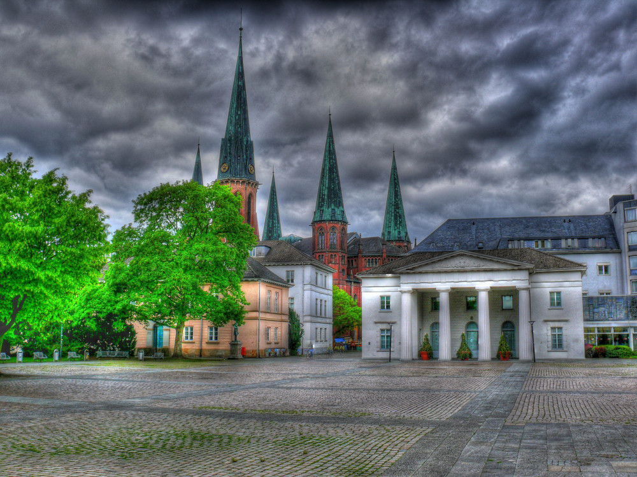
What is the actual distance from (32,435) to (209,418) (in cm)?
376

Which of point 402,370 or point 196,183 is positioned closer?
point 402,370

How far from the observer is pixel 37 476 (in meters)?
7.95

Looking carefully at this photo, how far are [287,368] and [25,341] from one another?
824 inches

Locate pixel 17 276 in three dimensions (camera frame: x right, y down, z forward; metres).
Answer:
(-12.96, 1.65, 25.50)

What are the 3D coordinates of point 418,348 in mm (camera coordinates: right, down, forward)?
(9084, 9978, 53625)

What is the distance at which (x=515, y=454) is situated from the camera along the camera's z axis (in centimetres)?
934

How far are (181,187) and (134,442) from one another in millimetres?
35082

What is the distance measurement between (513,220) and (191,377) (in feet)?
188

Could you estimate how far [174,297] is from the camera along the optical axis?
43500mm

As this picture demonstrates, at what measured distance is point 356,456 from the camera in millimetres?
9297

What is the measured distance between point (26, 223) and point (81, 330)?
24161 millimetres

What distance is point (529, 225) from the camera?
74125mm

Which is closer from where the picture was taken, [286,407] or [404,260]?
[286,407]

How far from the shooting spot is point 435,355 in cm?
5375

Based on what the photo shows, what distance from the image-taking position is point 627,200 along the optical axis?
73875 millimetres

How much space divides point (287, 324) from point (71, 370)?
32339 millimetres

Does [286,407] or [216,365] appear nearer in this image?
[286,407]

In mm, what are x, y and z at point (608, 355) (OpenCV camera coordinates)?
(25175, 10137, 51500)

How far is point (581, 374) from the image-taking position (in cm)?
2897

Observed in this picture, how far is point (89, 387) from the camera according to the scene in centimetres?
2105

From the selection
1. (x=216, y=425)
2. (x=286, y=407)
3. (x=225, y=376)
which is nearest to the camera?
(x=216, y=425)

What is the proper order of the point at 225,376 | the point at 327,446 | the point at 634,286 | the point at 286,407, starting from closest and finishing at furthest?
the point at 327,446
the point at 286,407
the point at 225,376
the point at 634,286
